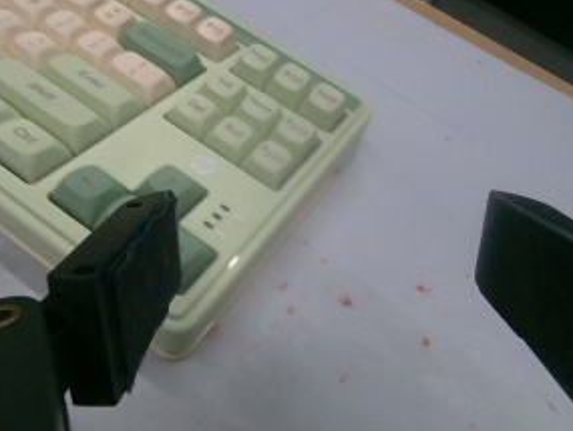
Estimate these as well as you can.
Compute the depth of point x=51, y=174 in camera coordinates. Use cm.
It's roughly 15.4 centimeters from the lens.

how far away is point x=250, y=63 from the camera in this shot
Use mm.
204 millimeters.

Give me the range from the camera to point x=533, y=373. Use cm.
About 18.9 centimeters.

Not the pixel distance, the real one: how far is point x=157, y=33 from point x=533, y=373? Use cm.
It comes to 22.7 centimeters.

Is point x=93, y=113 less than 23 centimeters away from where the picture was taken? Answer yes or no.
yes

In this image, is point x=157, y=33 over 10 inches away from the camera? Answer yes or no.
no

